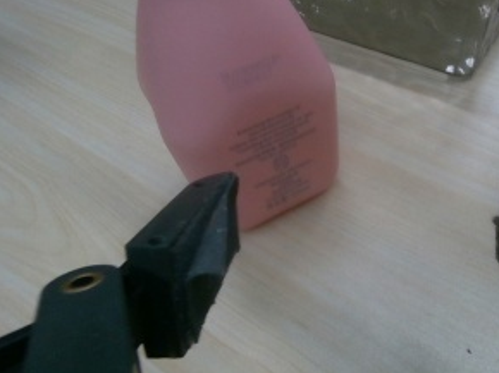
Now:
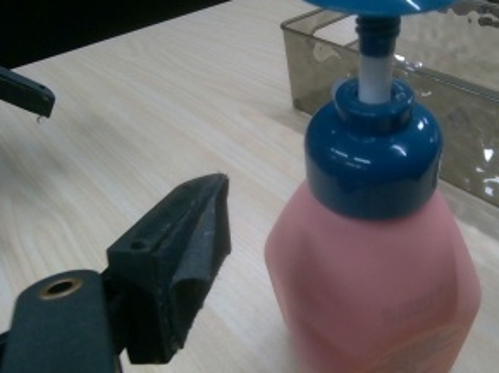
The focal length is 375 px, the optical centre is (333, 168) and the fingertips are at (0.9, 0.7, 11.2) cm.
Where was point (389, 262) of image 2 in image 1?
[221, 28]
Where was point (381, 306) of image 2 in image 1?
[218, 71]
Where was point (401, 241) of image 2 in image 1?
[226, 1]
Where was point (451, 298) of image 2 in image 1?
[293, 74]
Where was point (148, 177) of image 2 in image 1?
[48, 76]
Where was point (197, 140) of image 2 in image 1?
[96, 37]
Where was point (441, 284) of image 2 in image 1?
[276, 54]
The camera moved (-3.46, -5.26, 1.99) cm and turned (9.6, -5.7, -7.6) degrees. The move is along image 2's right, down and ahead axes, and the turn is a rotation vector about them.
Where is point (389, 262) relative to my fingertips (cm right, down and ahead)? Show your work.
Same point in image 1: (221, 28)
Lens distortion: small
With the camera's turn undone = (221, 28) rotated by (-9.6, 5.7, 7.6) degrees = (279, 88)
Disparity in y = 88 - 262 = -174 px
Pixels from centre = 88 - 168 = -80 px
Depth = (focal length · move down - pixels from centre · move ahead) / disparity = (375 · (-5.26) - (-80) · 1.99) / (-174) = (-1972.5 - (-159.2)) / (-174) = -1813.3 / (-174) = 10.4 cm
Right of the camera = (x - centre x) · depth / focal length = (389 - 333) · 10.4 / 375 = 1.6 cm
Down from the camera = (y - centre y) · depth / focal length = (262 - 168) · 10.4 / 375 = 2.6 cm
From the fingertips = (right, down, depth) - fingertips = (1.6, 2.6, 10.4) - (0.9, 0.7, 11.2) = (0.7, 1.9, -0.8) cm
Between the fingers? maybe
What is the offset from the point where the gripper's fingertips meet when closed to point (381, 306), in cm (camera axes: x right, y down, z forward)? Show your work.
Same point in image 1: (218, 71)
Lens distortion: small
With the camera's turn undone = (218, 71) rotated by (-9.6, 5.7, 7.6) degrees = (269, 126)
Disparity in y = 126 - 306 = -180 px
Pixels from centre = 126 - 168 = -42 px
Depth = (focal length · move down - pixels from centre · move ahead) / disparity = (375 · (-5.26) - (-42) · 1.99) / (-180) = (-1972.5 - (-83.58)) / (-180) = -1888.92 / (-180) = 10.5 cm
Right of the camera = (x - centre x) · depth / focal length = (381 - 333) · 10.5 / 375 = 1.3 cm
Down from the camera = (y - centre y) · depth / focal length = (306 - 168) · 10.5 / 375 = 3.9 cm
From the fingertips = (right, down, depth) - fingertips = (1.3, 3.9, 10.5) - (0.9, 0.7, 11.2) = (0.4, 3.2, -0.7) cm
Between the fingers? no
